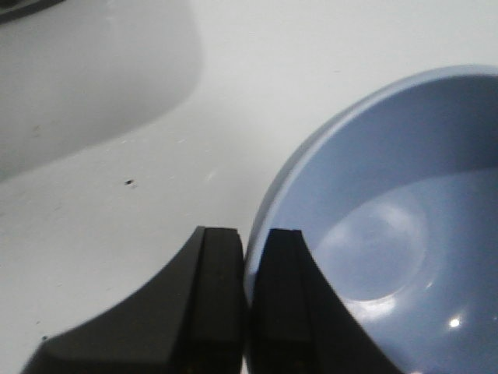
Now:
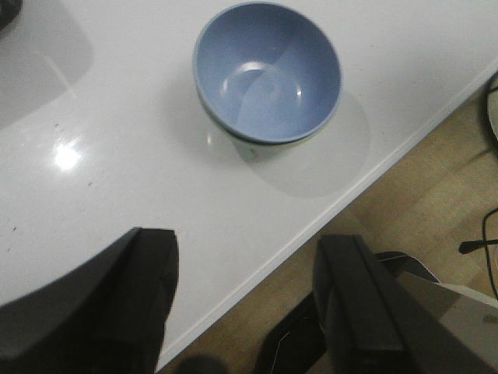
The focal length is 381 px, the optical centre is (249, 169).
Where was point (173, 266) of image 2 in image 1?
on the gripper
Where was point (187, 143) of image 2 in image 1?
hidden
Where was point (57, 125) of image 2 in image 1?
[124, 186]
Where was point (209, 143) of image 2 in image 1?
hidden
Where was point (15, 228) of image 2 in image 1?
[48, 332]
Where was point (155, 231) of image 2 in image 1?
on the gripper
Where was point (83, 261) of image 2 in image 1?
out of view
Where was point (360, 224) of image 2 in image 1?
hidden
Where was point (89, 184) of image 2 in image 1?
hidden
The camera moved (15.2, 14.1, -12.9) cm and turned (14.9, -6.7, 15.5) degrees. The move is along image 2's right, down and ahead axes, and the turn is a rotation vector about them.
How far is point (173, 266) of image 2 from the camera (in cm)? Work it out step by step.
Match in image 1: it moves with the camera, so can't triangulate
Depth ≈ 10.6 cm
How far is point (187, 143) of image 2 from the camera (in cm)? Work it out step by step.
Match in image 1: hidden, so can't triangulate
Depth ≈ 38.1 cm
